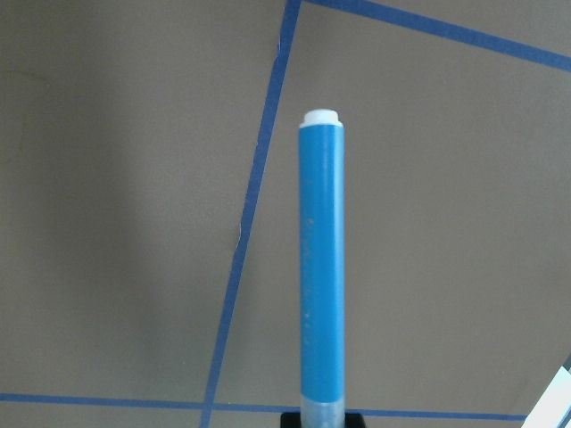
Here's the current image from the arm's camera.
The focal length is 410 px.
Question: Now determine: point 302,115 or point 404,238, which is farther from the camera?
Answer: Point 404,238

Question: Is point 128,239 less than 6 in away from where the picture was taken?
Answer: No

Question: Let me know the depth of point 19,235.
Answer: Approximately 12.7 in

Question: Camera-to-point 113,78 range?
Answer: Approximately 11.1 in

